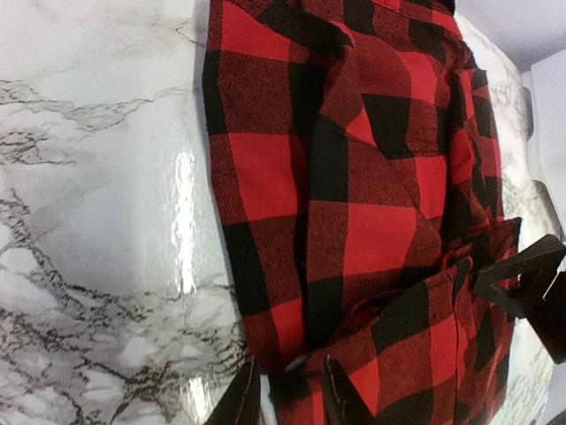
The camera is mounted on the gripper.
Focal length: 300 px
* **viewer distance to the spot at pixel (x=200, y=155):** 0.122 meters.
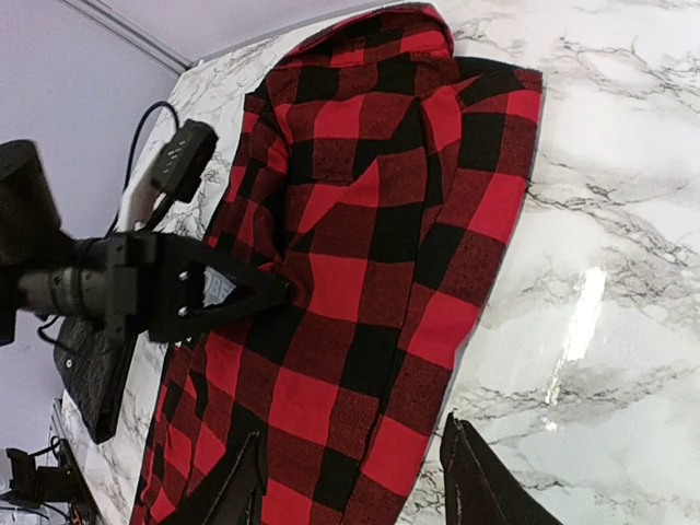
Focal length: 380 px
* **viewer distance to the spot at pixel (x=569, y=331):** 0.161 meters.
